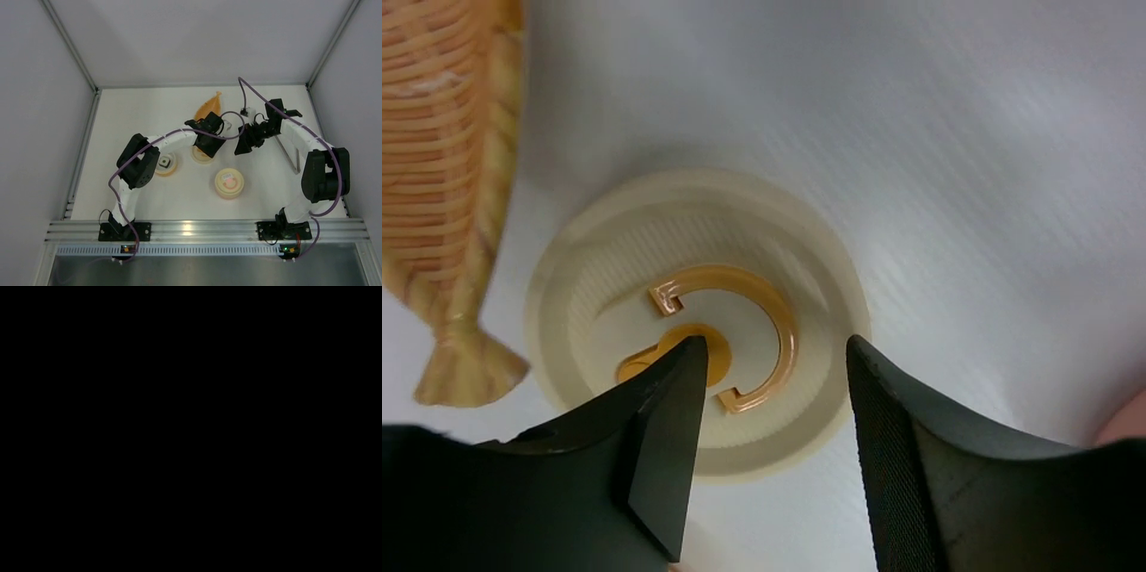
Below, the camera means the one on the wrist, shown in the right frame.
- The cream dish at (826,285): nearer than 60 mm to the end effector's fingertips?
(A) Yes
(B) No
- (A)
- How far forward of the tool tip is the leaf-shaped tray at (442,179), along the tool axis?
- 0.9 in
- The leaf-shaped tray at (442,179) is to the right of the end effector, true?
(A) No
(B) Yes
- (A)
